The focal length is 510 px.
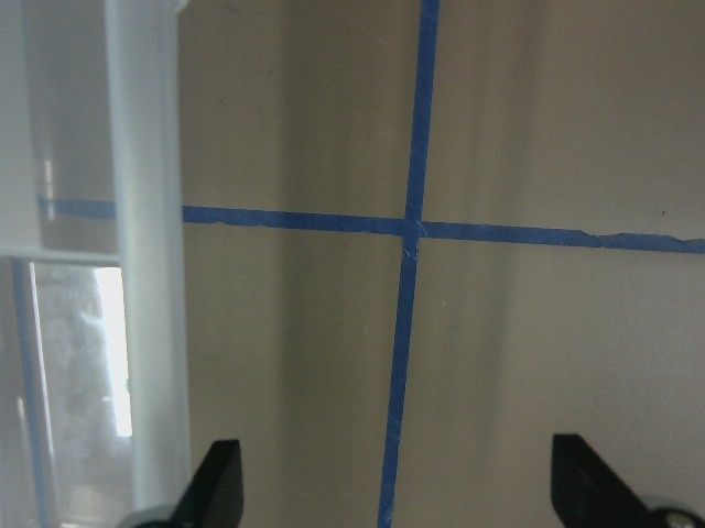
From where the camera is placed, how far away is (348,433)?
1.116ft

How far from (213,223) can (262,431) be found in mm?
142

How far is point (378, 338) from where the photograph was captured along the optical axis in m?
0.324

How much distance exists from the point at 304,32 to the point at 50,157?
164 mm

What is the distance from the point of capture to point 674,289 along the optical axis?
0.316 meters

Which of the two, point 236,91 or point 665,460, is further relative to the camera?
point 665,460

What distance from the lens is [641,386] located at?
1.087ft

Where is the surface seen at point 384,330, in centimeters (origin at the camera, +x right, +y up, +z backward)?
(1.9, -4.2, -32.3)

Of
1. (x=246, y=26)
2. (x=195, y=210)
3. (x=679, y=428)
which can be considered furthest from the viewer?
(x=679, y=428)

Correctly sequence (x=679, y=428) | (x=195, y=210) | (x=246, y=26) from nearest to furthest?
(x=246, y=26) → (x=195, y=210) → (x=679, y=428)

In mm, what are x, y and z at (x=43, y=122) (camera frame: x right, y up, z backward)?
(-178, 81, -293)

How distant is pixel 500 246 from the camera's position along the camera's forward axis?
0.310 metres

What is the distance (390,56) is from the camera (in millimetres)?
285

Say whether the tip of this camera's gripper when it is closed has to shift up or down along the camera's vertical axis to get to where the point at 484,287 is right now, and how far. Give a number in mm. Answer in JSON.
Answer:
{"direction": "up", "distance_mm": 43}

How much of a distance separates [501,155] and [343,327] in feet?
0.461

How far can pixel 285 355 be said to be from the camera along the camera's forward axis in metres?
0.327

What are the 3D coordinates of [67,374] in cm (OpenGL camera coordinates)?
(-18.5, -7.1, -32.9)

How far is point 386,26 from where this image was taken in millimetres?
281

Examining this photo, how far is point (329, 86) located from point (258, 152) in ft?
0.182

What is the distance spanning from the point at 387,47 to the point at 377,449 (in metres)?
0.251

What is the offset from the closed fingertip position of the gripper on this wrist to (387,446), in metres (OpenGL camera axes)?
(0.010, -0.064, -0.182)

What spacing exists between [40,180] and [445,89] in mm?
241

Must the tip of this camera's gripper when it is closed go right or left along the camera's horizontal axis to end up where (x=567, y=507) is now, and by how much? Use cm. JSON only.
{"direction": "right", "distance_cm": 4.4}

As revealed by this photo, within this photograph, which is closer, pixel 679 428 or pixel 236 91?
pixel 236 91

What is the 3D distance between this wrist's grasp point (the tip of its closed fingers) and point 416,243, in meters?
0.167

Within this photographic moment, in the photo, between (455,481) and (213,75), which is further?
(455,481)

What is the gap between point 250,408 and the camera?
33.6 cm
